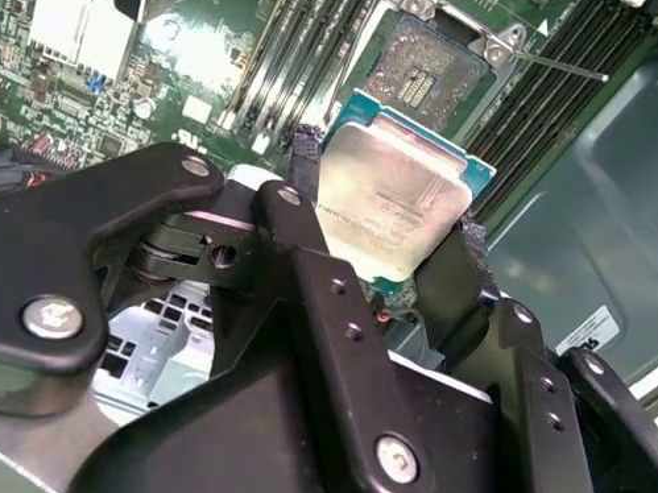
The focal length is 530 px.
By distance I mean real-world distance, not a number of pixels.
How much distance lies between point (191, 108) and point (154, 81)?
0.02m

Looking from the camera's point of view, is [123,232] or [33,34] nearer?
[123,232]

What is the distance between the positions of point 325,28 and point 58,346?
227 mm

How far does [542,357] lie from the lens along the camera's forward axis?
0.353 feet

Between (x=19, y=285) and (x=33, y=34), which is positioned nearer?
(x=19, y=285)

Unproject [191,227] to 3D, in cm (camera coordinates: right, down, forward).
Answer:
(-2.6, -0.4, 9.9)

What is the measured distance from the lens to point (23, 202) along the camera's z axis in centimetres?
7.4

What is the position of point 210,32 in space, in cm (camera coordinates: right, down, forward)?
(-5.9, -10.6, 25.8)

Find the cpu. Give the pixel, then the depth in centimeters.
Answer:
(393, 198), 14.2 centimeters

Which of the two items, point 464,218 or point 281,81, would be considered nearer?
point 464,218

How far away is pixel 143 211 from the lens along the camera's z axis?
8.6cm

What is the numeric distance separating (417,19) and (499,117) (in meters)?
0.07

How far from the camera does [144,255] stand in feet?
0.32

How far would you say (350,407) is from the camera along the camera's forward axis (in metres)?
0.07

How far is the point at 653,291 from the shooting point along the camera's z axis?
19.7 cm

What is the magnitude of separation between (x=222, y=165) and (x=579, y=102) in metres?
0.20

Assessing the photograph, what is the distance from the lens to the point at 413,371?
0.09 meters

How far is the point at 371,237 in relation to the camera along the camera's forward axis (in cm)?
15.0
